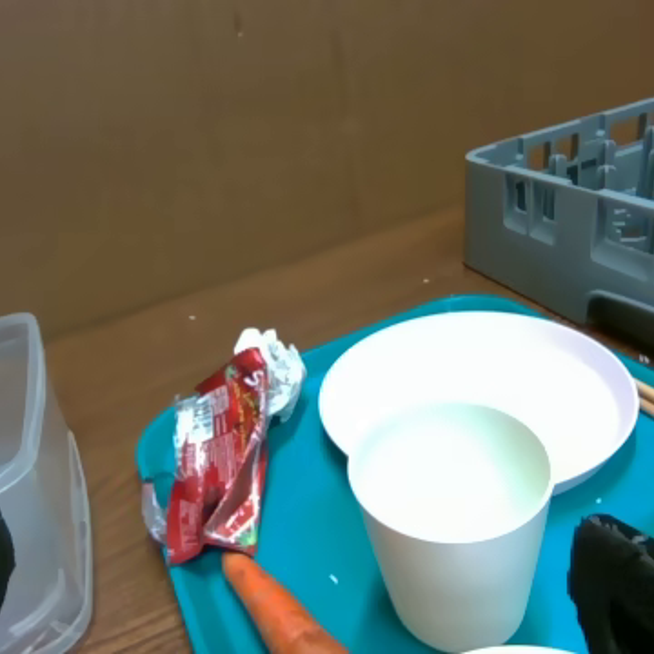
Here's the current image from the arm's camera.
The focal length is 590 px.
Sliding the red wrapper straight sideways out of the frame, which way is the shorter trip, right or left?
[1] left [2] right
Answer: [1]
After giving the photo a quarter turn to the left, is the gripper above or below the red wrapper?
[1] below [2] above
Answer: [2]
